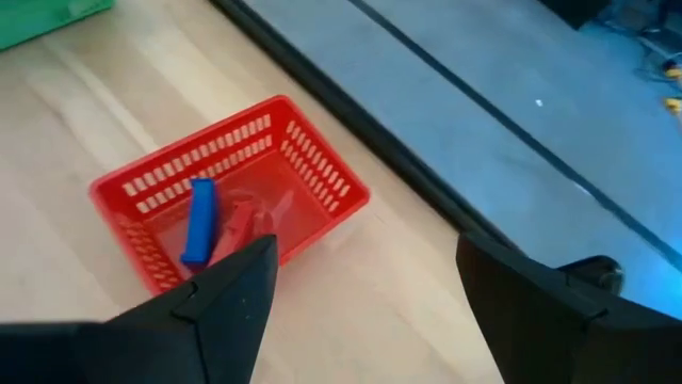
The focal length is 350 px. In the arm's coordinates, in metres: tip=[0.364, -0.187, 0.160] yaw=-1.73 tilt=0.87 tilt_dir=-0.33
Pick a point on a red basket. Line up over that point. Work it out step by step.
Red basket: at (261, 150)
Spot straight below the gripper: (308, 321)
Error right in the image ≈ -0.049 m
Error up in the image ≈ 0.138 m
Image right, in the arm's axes = (cos(yaw), sin(yaw)) = (cos(-1.73), sin(-1.73)) = (-0.159, -0.987)
Image up, in the arm's axes = (-sin(yaw), cos(yaw)) = (0.987, -0.159)
Move = error right × image right + error up × image up = -0.049 × (-0.159, -0.987) + 0.138 × (0.987, -0.159) = (0.144, 0.026) m
New position = tip + move = (0.364, -0.187) + (0.144, 0.026) = (0.508, -0.161) m
Distance to move = √(0.144² + 0.026²) = 0.146 m
Lined up already (within 0.02 m)? 0.146 ≥ 0.02, so no
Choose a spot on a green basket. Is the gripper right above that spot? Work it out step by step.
Green basket: at (50, 16)
Spot straight below the gripper: (308, 321)
Error right in the image ≈ -0.247 m
Error up in the image ≈ 0.247 m
Image right, in the arm's axes = (cos(yaw), sin(yaw)) = (cos(-1.73), sin(-1.73)) = (-0.159, -0.987)
Image up, in the arm's axes = (-sin(yaw), cos(yaw)) = (0.987, -0.159)
Move = error right × image right + error up × image up = -0.247 × (-0.159, -0.987) + 0.247 × (0.987, -0.159) = (0.283, 0.205) m
New position = tip + move = (0.364, -0.187) + (0.283, 0.205) = (0.647, 0.018) m
Distance to move = √(0.283² + 0.205²) = 0.349 m
Lined up (within 0.02 m)? 0.349 ≥ 0.02, so no
